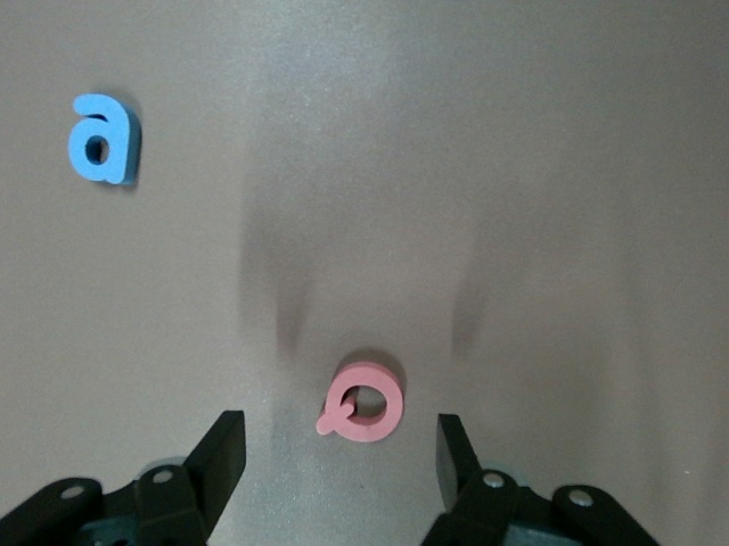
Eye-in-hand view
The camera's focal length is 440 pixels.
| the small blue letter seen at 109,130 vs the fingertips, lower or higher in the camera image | higher |
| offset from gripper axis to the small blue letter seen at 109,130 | left: 89 millimetres and up: 118 millimetres |
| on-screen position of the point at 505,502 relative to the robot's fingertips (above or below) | below |
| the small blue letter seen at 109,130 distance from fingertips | 149 millimetres |
